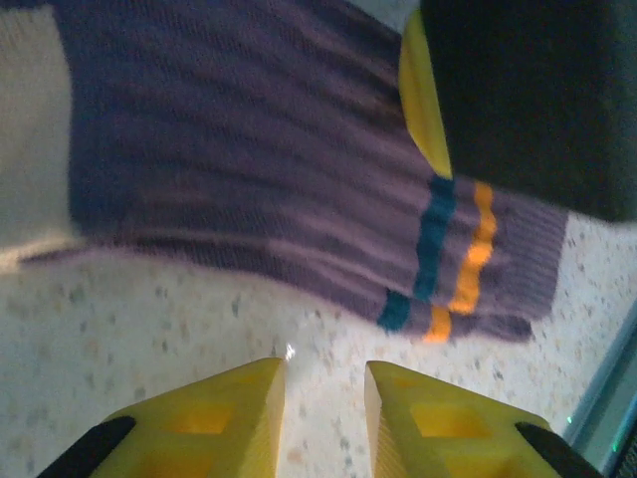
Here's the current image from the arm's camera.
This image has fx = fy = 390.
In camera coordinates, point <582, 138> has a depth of 0.061 m.
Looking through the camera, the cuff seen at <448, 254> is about 0.126 m away.
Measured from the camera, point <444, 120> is 0.081 m away.
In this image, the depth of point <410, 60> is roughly 0.084 m.
